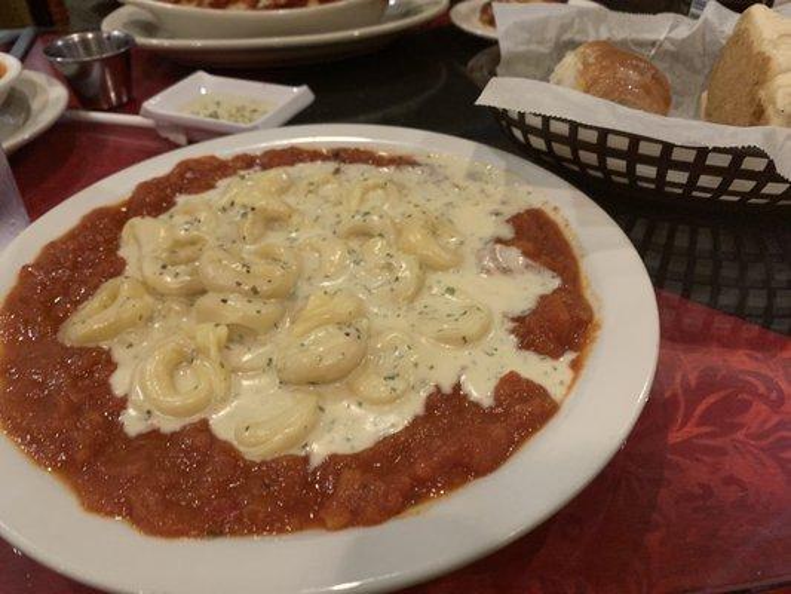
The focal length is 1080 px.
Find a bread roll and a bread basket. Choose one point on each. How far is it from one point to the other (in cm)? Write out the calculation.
Bread roll: at (615, 76), depth ≈ 58.6 cm
Bread basket: at (650, 162), depth ≈ 53.3 cm
Gap across the image ≈ 5.4 cm
Depth gap = 58.6 - 53.3 = 5.3 cm
Straight-line distance = √(gap across the image² + depth gap²) = √(5.4² + 5.3²) = 7.6 cm
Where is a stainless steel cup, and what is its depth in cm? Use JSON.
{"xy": [95, 66], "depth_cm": 73.7}
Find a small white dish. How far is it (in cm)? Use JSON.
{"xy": [229, 91], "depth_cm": 73.8}
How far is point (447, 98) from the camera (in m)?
0.765
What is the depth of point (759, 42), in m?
0.581
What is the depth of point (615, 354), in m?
0.469
